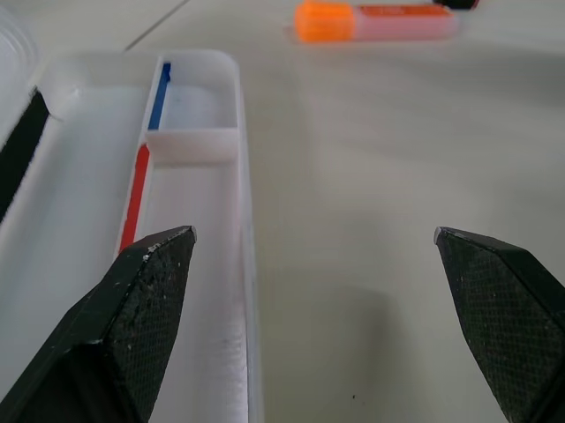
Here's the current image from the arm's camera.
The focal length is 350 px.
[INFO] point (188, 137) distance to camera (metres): 0.141
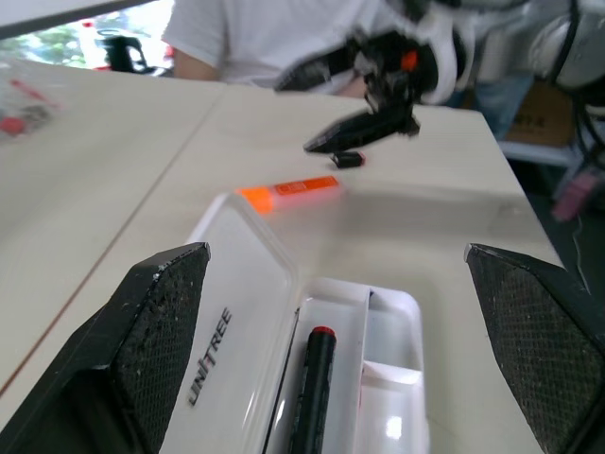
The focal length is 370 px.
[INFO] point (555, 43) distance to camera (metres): 0.286
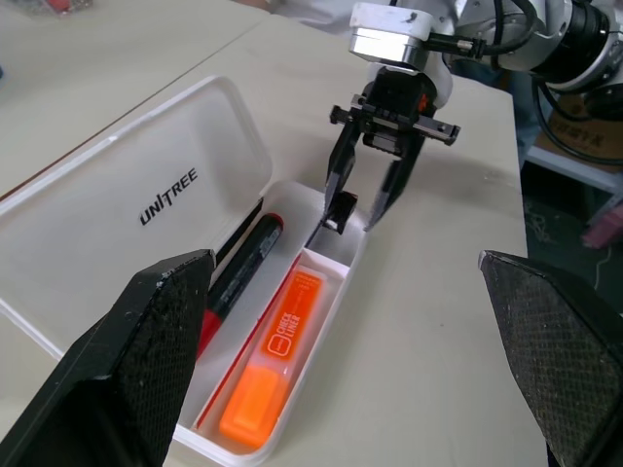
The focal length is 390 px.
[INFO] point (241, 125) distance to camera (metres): 0.290
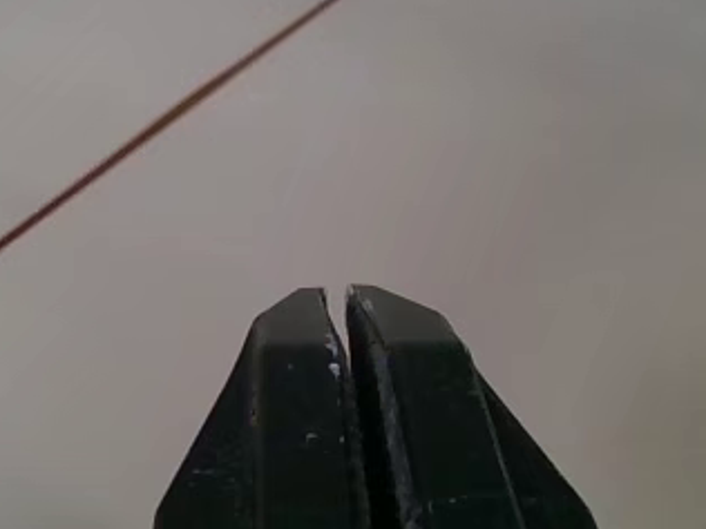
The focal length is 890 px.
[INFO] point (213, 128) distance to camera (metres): 0.192
